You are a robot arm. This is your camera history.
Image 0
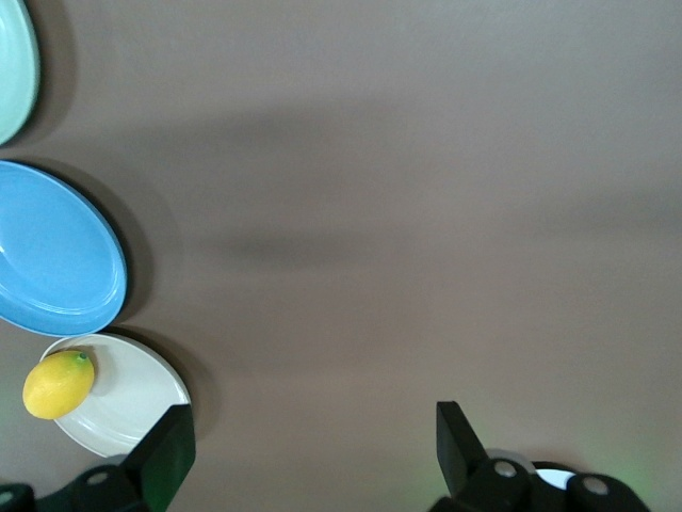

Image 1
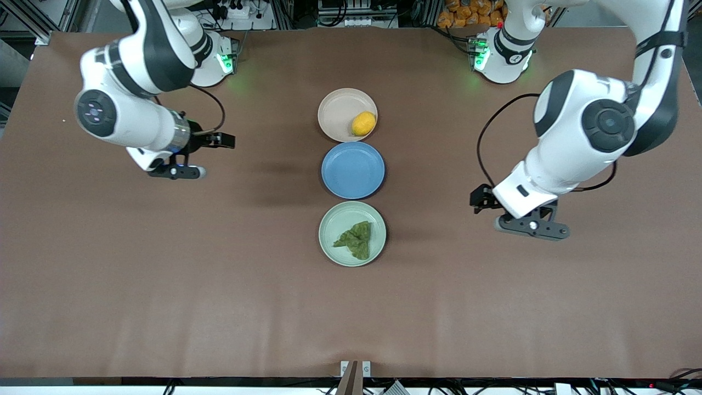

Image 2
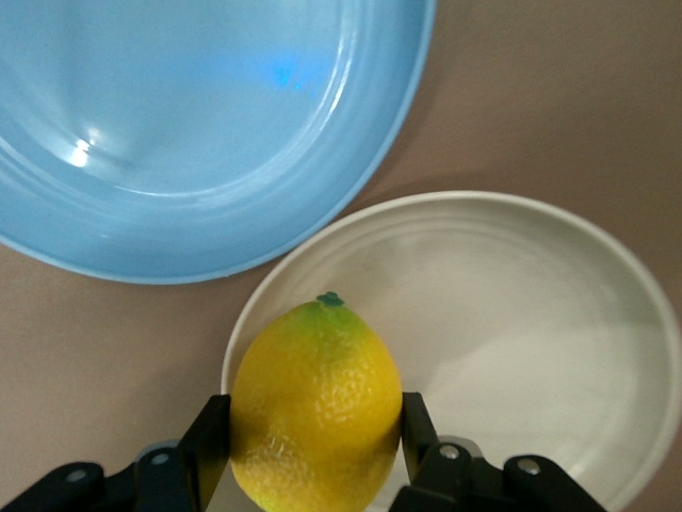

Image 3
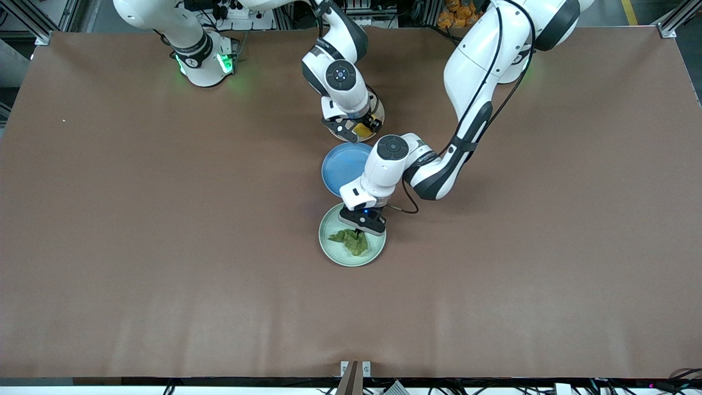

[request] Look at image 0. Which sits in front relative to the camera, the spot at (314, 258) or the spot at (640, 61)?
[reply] The spot at (640, 61)
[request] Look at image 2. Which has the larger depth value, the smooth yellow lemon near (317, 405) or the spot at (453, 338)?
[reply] The spot at (453, 338)
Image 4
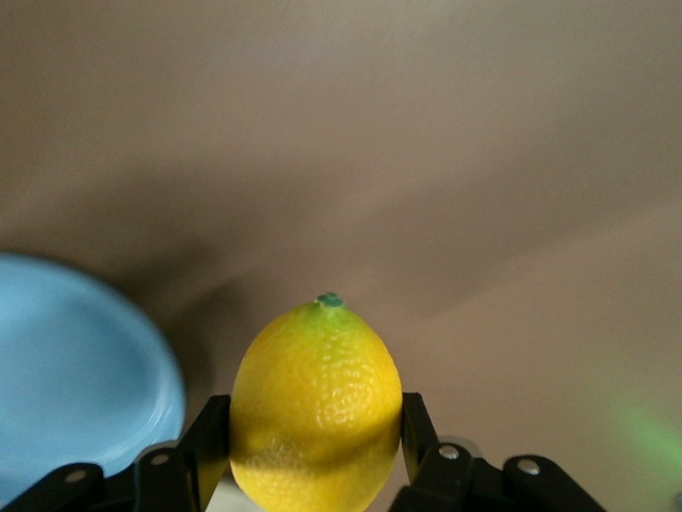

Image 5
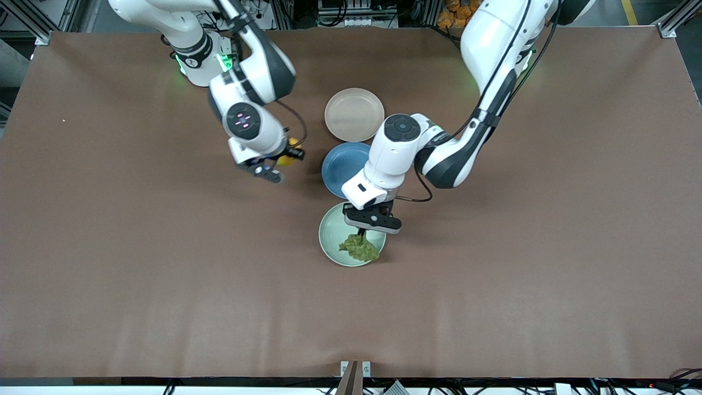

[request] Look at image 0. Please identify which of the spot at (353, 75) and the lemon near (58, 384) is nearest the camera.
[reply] The spot at (353, 75)
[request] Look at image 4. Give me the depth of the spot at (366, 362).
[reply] About 134 millimeters
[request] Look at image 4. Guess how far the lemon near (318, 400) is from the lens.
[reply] About 123 millimeters
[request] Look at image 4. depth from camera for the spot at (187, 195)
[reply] About 236 millimeters
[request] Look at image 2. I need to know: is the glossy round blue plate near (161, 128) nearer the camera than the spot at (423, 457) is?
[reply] No
